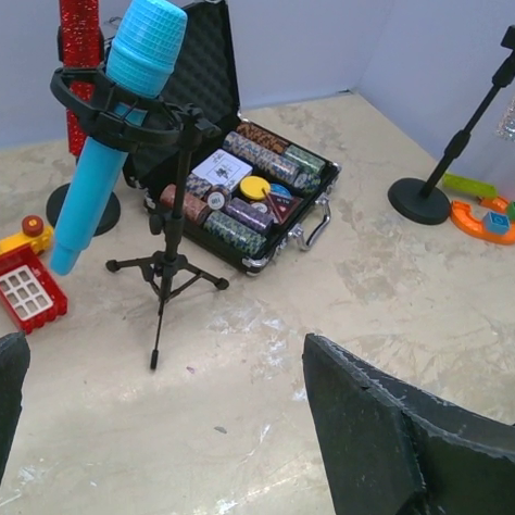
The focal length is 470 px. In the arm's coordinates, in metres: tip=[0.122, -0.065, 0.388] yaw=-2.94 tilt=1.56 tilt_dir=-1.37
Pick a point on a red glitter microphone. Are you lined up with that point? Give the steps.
Red glitter microphone: at (79, 29)
Spot straight below the gripper: below the picture
Offset right in the picture ≈ -0.089 m
Offset up in the picture ≈ 0.397 m
Picture right, in the arm's axes = (cos(yaw), sin(yaw)) = (cos(-2.94), sin(-2.94)) = (-0.980, -0.200)
Picture up, in the arm's axes = (-sin(yaw), cos(yaw)) = (0.200, -0.980)
Move = offset right × picture right + offset up × picture up = -0.089 × (-0.980, -0.200) + 0.397 × (0.200, -0.980) = (0.167, -0.371) m
Goal = tip + move = (0.122, -0.065) + (0.167, -0.371) = (0.289, -0.436) m
Distance to move = √(0.167² + (-0.371)²) = 0.407 m
Lined up (within 0.02 m)? 0.407 ≥ 0.02, so no
